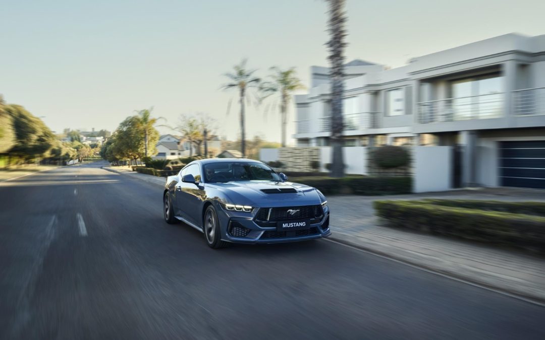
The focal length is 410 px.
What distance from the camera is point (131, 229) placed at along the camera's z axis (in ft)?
28.7

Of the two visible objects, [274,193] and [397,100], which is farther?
[397,100]

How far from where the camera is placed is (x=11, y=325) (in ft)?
12.1

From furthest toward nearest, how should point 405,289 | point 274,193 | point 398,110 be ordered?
point 398,110, point 274,193, point 405,289

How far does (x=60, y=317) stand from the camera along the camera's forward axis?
153 inches

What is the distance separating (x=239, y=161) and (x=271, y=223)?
8.43 feet

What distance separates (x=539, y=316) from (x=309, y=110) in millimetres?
31466

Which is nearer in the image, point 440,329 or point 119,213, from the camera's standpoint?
point 440,329

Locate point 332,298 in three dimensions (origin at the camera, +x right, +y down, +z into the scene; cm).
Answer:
(65, 141, 448)

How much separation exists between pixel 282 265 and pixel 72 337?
2.97 m

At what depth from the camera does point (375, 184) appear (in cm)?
1559

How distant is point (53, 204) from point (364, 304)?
12.6m

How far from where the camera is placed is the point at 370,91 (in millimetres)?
27766

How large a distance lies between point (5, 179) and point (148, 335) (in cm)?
3498

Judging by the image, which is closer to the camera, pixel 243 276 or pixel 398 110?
pixel 243 276

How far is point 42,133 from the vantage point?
59.6 metres

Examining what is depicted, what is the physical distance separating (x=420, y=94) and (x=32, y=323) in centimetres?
2109

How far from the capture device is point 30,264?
19.4ft

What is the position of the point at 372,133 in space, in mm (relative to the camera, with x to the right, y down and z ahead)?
(6663, -2463, 27406)

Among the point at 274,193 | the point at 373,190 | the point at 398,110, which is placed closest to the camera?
the point at 274,193

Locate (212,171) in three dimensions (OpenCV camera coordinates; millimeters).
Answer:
(-1172, 29, 7969)

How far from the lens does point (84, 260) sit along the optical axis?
6.11m

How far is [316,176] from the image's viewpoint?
20.9m
